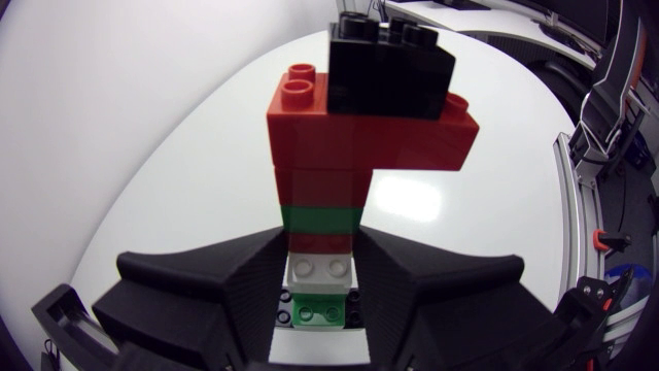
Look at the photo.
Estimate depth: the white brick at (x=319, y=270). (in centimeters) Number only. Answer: 10.4
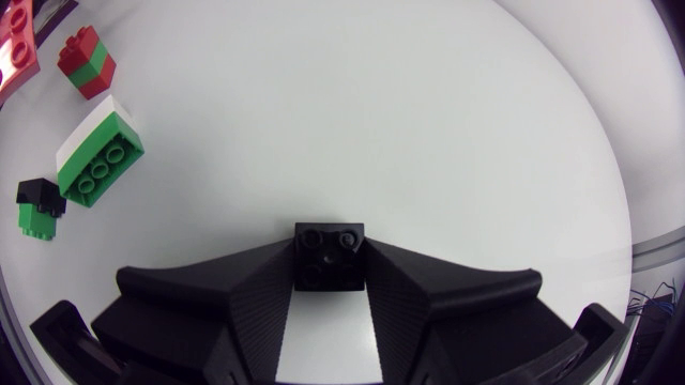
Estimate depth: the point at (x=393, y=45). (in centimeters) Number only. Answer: 18.1
